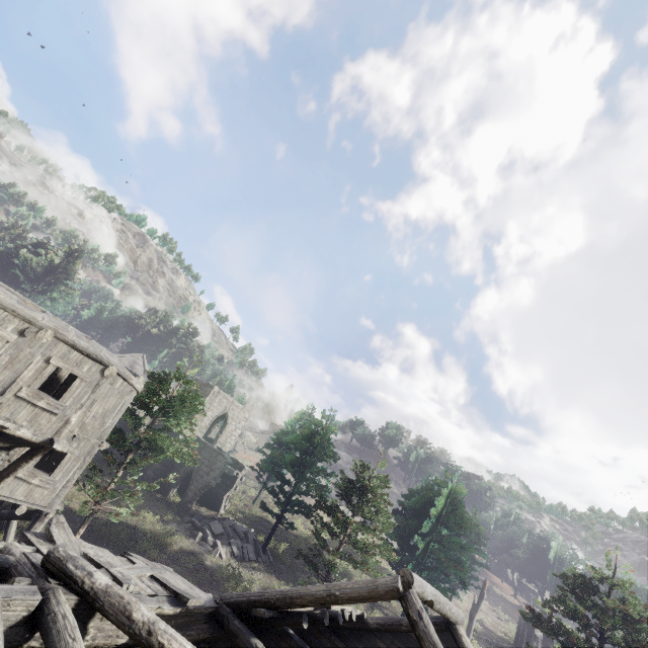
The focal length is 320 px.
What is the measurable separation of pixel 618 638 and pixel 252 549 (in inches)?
831

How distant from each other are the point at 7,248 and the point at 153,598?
216 feet

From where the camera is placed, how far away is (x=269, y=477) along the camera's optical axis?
3347cm

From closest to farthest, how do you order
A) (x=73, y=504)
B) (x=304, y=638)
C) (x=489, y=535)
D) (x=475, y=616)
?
1. (x=304, y=638)
2. (x=73, y=504)
3. (x=475, y=616)
4. (x=489, y=535)

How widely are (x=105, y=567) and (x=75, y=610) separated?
167 centimetres

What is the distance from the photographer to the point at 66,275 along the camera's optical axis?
43094 millimetres

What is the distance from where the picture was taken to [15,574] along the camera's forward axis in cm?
630

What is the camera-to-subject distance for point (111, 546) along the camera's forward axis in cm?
1705

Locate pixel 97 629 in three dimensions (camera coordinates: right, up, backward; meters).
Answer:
(-4.44, -5.99, -6.36)

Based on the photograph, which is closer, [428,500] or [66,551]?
[66,551]

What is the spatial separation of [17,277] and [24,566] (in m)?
52.9

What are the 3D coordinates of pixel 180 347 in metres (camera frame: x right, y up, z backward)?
(-28.22, -4.69, -63.81)

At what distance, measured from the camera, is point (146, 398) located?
17.6 m

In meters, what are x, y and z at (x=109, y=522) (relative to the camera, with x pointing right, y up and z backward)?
(-12.80, -11.89, -19.36)

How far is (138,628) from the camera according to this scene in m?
5.93

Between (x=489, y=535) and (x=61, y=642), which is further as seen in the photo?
(x=489, y=535)

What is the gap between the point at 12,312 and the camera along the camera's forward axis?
9602mm

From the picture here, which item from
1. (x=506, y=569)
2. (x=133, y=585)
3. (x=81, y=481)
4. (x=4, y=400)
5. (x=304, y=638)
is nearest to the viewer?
(x=133, y=585)

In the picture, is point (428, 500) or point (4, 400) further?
point (428, 500)

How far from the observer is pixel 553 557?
169 feet

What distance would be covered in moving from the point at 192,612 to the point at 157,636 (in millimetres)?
2574

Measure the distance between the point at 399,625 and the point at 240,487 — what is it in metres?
31.0

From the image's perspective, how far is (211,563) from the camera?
19328mm
